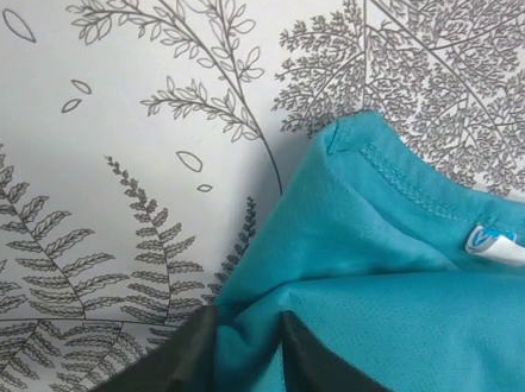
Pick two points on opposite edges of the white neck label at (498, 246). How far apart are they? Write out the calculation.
Actual size ≈ 1.1 cm
Edges: (495, 263), (502, 234)
Size in the image = √((502 − 495)² + (263 − 234)²) = 30 px
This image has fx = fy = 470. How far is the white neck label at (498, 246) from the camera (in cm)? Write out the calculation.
Depth = focal length × actual size ÷ size in the image = 470 × 1.1 ÷ 30 = 17.2 cm
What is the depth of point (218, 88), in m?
0.127
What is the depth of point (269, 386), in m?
0.147
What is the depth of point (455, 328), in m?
0.160
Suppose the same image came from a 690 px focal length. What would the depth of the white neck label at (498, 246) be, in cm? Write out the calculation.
Depth = focal length × actual size ÷ size in the image = 690 × 1.1 ÷ 30 = 25.3 cm
